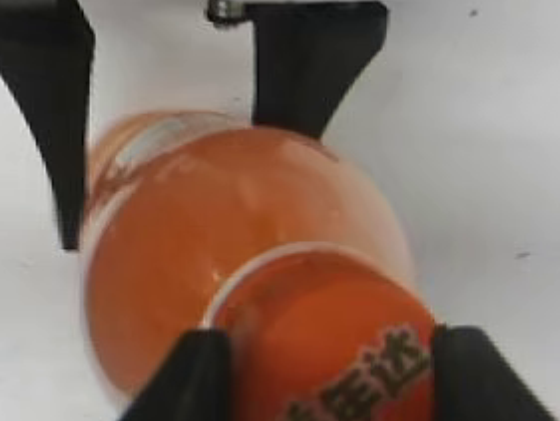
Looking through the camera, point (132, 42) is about 13.6 inches away.
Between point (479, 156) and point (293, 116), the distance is 5.1 inches.
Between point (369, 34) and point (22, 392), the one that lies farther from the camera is point (22, 392).
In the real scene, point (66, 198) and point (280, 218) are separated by 4.4 inches, point to point.
